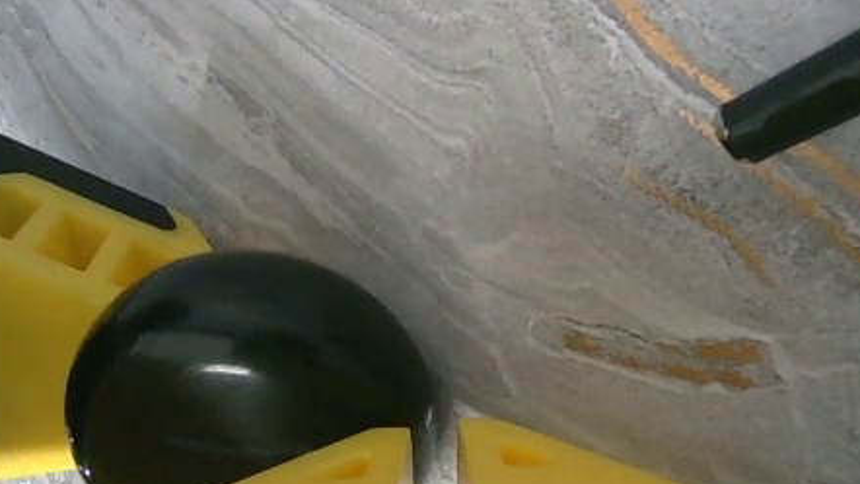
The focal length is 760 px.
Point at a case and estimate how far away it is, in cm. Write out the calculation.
Position in the image: (238, 374)
Endpoints: (66, 406), (414, 342)
Size in the image = sqrt((414 - 66)^2 + (406 - 342)^2) = 354 px
Physical size: about 4.5 cm
Depth = focal length * physical size / size in the image = 760 * 4.5 / 354 = 9.7 cm
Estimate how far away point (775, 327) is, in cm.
7.4
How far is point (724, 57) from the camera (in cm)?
7.1
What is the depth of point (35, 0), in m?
0.16
